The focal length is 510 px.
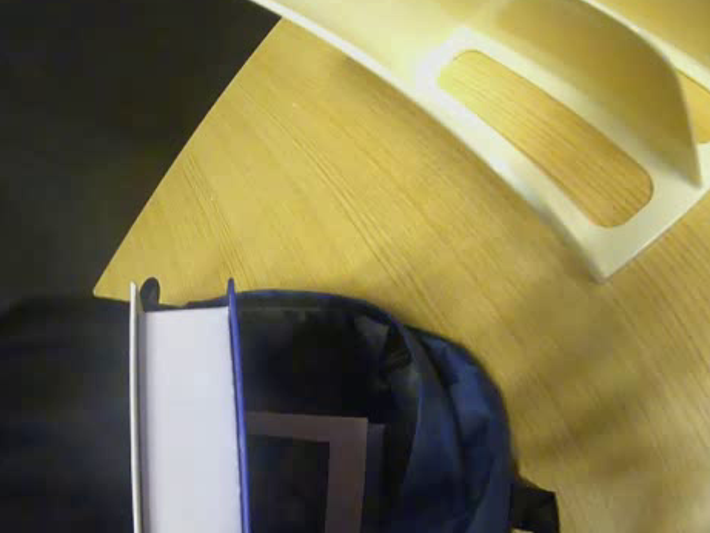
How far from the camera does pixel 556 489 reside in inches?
8.85

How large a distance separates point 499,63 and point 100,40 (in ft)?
1.17

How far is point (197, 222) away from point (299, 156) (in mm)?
158

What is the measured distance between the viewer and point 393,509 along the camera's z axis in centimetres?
23.7

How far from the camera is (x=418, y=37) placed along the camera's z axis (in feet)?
1.02

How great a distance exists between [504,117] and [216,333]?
0.801 feet

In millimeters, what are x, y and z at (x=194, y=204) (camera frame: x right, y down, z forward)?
(-173, -81, 519)

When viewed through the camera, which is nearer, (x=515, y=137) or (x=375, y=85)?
(x=515, y=137)

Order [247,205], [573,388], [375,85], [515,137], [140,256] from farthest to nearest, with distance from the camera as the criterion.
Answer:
[140,256] > [247,205] > [375,85] > [515,137] > [573,388]

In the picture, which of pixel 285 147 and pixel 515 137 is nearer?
pixel 515 137

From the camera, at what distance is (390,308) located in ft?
1.08

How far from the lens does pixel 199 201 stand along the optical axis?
20.28 inches

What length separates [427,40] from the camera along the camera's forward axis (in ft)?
1.03

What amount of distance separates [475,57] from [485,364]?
22.8cm

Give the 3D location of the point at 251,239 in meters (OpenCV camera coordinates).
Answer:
(-0.093, -0.028, 0.442)

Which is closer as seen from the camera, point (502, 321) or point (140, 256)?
point (502, 321)

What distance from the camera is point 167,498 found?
11.9cm

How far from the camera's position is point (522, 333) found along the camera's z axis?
0.880ft

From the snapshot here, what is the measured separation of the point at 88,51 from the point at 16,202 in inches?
8.49

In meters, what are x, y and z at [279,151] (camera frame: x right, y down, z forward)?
(-0.064, -0.122, 0.444)

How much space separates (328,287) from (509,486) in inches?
8.14

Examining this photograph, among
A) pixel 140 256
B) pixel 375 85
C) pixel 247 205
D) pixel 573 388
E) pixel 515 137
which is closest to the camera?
pixel 573 388

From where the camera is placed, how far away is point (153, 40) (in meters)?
0.42
